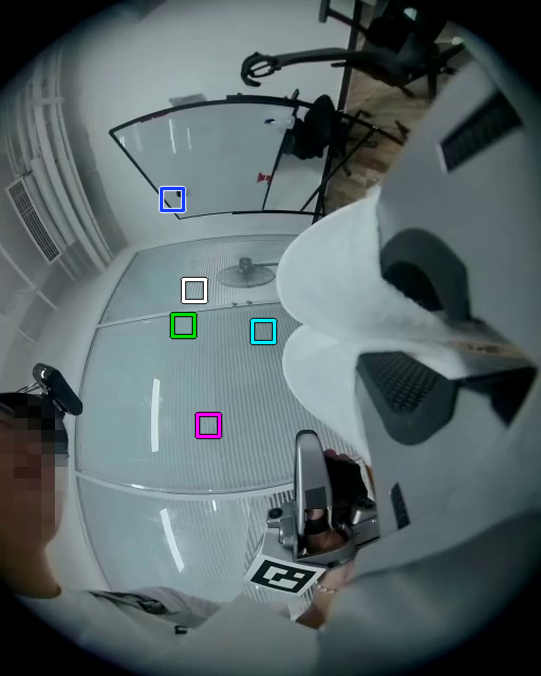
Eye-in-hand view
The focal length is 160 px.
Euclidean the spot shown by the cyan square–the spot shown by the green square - 53.7 centimeters
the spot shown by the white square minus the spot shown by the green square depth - 16.4 centimeters
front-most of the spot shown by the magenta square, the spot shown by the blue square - The spot shown by the magenta square
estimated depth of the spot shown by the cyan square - 100.9 centimeters
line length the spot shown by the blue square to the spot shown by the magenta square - 161.9 centimeters
